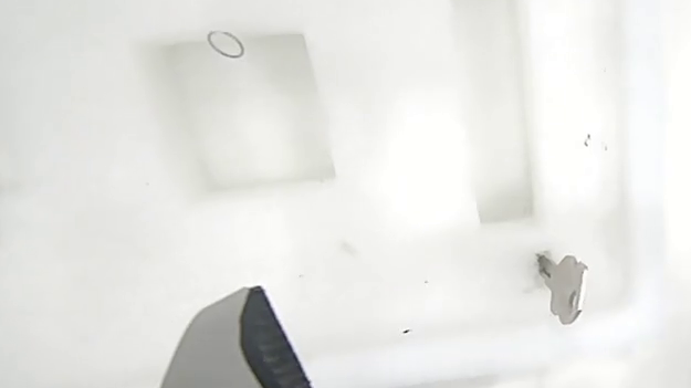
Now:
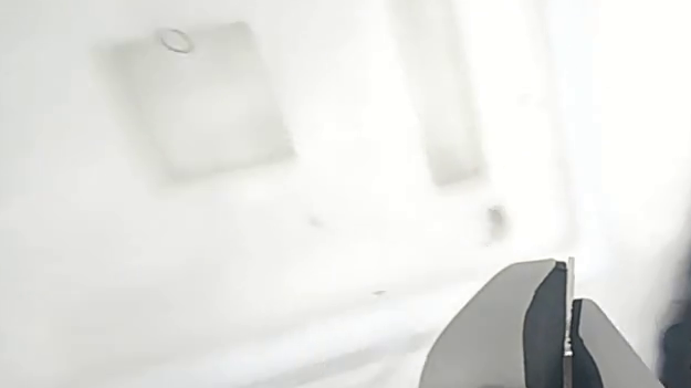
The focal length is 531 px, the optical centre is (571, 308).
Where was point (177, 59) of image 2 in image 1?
[226, 63]
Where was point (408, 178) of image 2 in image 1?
[456, 205]
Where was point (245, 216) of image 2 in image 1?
[281, 233]
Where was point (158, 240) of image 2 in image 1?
[189, 251]
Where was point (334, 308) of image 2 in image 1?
[365, 339]
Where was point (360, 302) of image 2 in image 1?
[394, 334]
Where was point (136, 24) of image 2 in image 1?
[187, 25]
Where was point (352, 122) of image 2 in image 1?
[402, 141]
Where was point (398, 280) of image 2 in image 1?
[436, 313]
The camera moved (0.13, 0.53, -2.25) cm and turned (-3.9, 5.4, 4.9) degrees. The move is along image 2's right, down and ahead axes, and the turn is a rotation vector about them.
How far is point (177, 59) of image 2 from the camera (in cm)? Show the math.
Same point in image 1: (226, 63)
Lens distortion: too large to triangulate
Estimated depth ≈ 15.9 cm
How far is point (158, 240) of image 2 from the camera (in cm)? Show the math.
Same point in image 1: (189, 251)
Lens distortion: too large to triangulate
Estimated depth ≈ 17.6 cm
